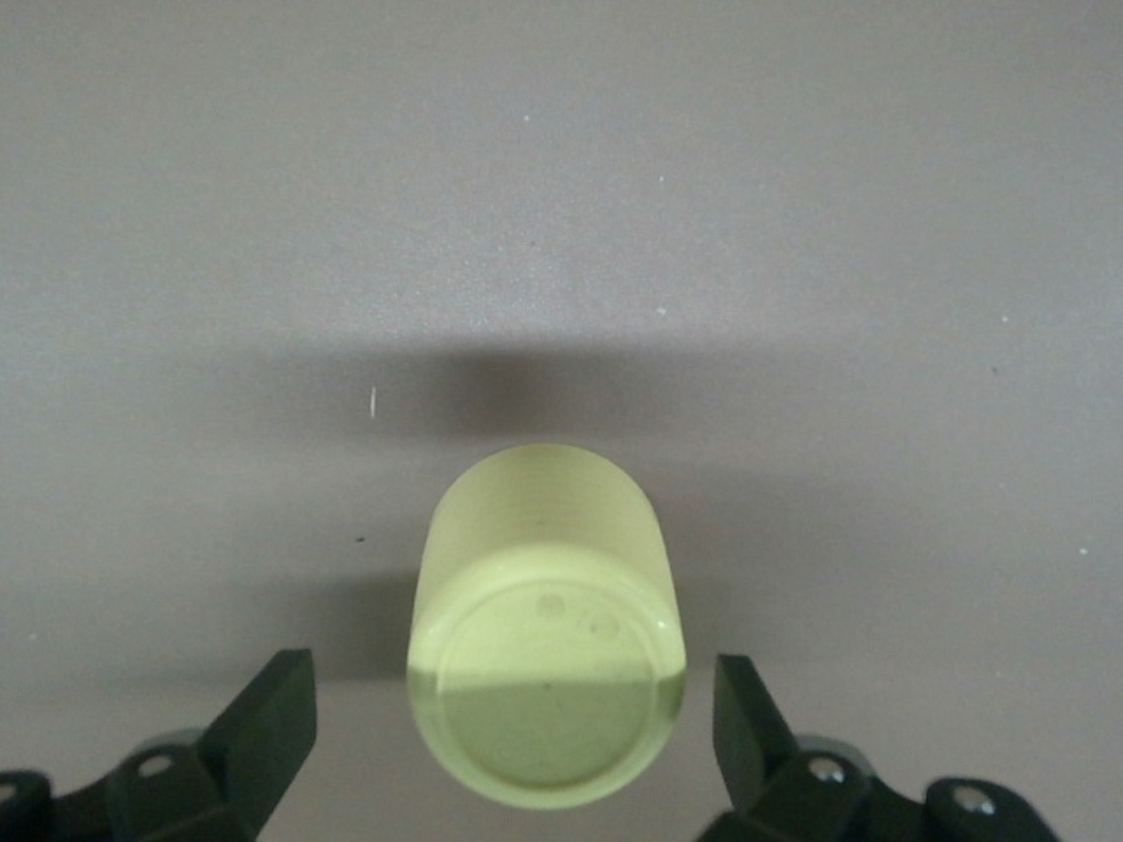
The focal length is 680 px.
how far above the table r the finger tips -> 5.2 cm.
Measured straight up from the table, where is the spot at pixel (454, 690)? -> 8.1 cm.
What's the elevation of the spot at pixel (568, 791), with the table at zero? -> 8.0 cm.
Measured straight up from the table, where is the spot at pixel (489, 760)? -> 8.1 cm.
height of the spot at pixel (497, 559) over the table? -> 7.8 cm.
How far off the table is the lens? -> 21.0 cm.
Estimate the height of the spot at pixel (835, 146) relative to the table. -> 0.0 cm.
